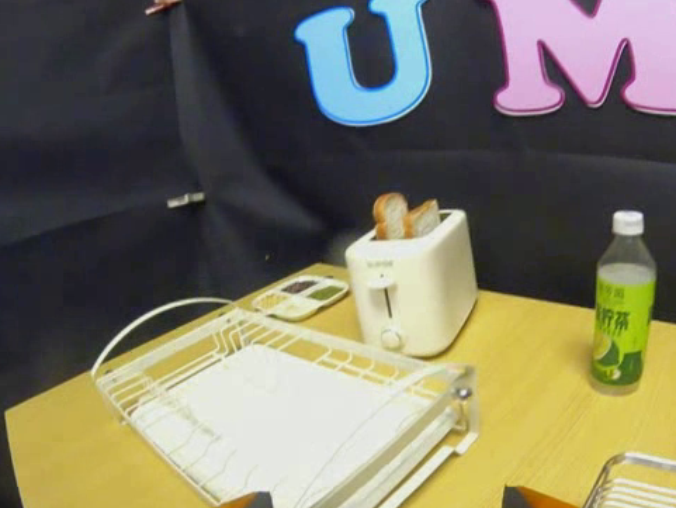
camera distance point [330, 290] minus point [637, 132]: 31 cm
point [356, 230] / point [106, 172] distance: 64 cm
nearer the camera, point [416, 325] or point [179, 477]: point [179, 477]
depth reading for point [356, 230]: 96 cm
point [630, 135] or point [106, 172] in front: point [630, 135]
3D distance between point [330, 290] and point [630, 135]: 59 cm
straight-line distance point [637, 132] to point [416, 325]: 44 cm
